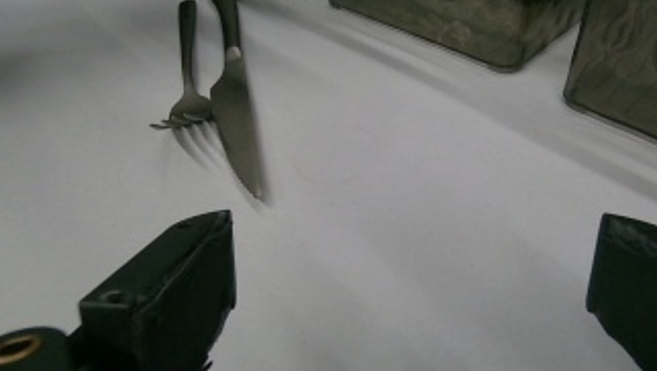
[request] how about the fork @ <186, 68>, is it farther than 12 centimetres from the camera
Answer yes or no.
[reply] Yes
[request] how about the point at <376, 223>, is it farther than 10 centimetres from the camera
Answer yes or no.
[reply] Yes
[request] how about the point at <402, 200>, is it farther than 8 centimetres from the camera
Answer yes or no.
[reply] Yes
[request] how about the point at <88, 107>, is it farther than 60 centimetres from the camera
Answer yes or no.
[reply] No
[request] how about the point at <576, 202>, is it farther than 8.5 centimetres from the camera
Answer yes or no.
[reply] Yes
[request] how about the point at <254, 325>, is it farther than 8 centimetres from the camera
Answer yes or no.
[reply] Yes
